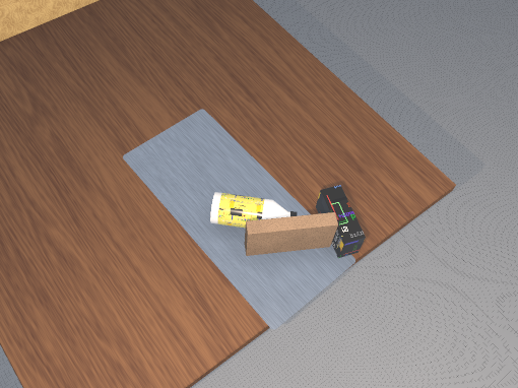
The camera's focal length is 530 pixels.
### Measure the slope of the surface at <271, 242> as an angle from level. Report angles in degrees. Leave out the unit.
90

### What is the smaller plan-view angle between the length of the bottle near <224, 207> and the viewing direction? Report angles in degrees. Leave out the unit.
87

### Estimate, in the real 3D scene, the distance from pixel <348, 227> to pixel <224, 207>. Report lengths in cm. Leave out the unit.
25.2

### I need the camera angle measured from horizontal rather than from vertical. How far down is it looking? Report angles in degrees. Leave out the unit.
58

